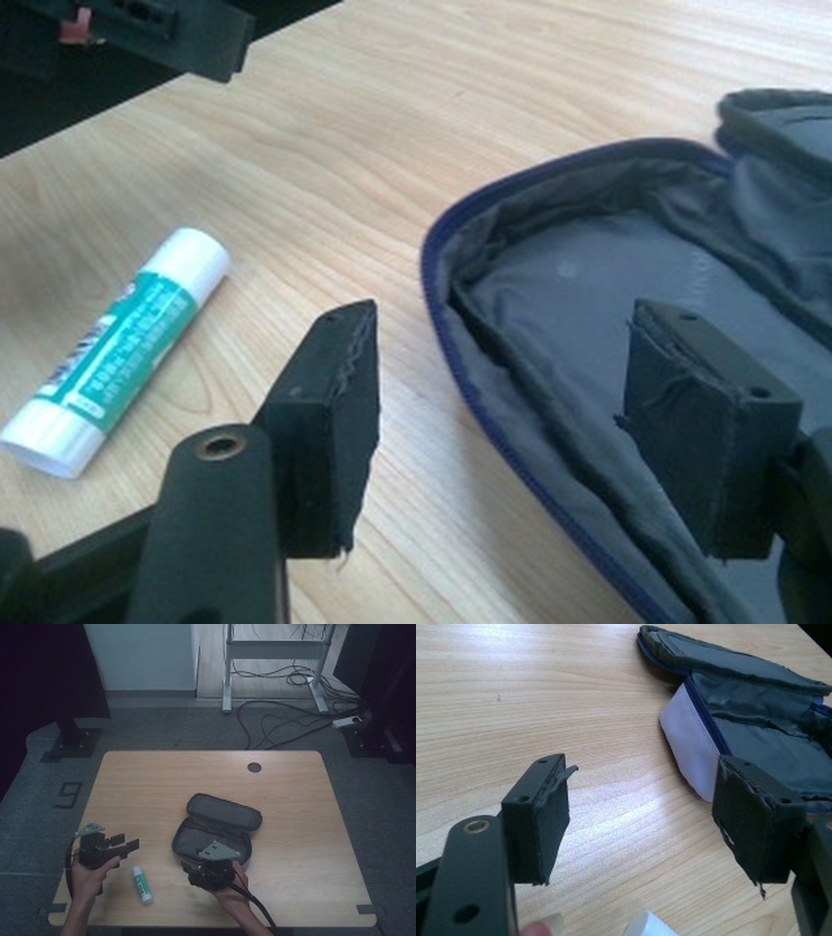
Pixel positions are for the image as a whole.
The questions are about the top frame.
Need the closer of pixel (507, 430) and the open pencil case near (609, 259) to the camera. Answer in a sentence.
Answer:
Of pixel (507, 430) and the open pencil case near (609, 259), the shallower in depth is pixel (507, 430).
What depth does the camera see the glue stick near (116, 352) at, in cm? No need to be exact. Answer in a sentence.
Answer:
The depth of the glue stick near (116, 352) is 19 cm.
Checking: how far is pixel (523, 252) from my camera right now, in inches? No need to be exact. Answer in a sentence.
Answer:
Pixel (523, 252) sits 8 in from the camera.
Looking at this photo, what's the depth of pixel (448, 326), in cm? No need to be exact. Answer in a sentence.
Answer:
Looking through the camera, pixel (448, 326) is about 16 cm away.
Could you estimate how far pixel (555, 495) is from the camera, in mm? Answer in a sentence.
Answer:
From where the picture was taken, pixel (555, 495) is about 137 mm away.
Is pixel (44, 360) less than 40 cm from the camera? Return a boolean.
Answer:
true
